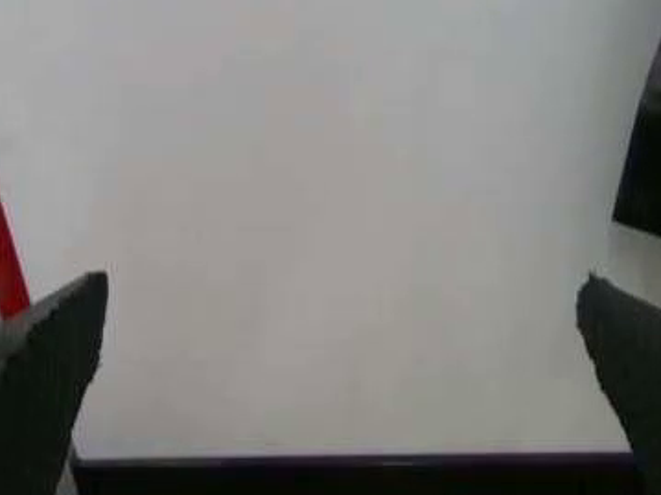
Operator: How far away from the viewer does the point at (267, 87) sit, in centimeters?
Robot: The camera is 51.1 cm from the point at (267, 87).
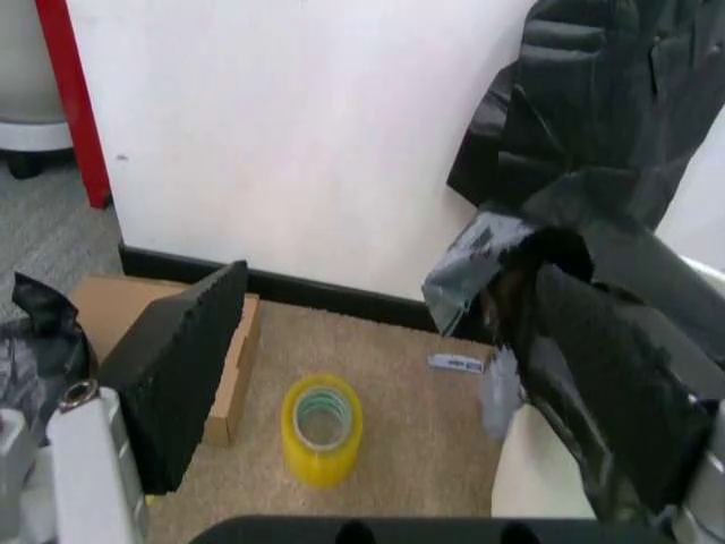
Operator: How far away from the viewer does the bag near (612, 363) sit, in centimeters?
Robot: The camera is 9.2 cm from the bag near (612, 363).
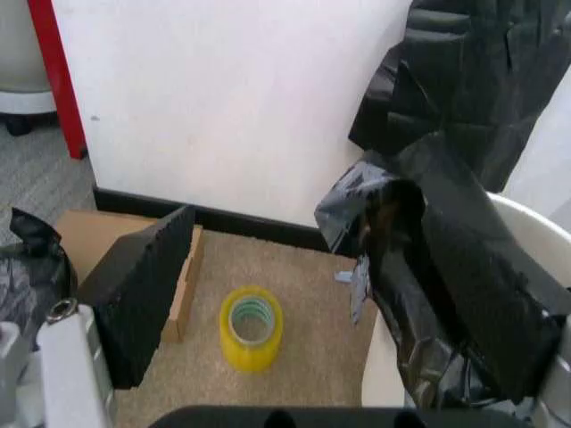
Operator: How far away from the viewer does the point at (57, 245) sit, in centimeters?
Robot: The camera is 45.5 cm from the point at (57, 245).
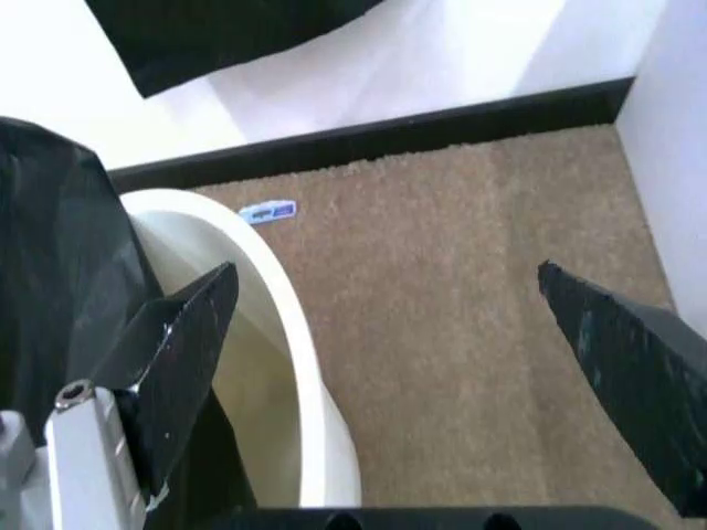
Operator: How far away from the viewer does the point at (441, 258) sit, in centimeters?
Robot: The camera is 46.3 cm from the point at (441, 258).
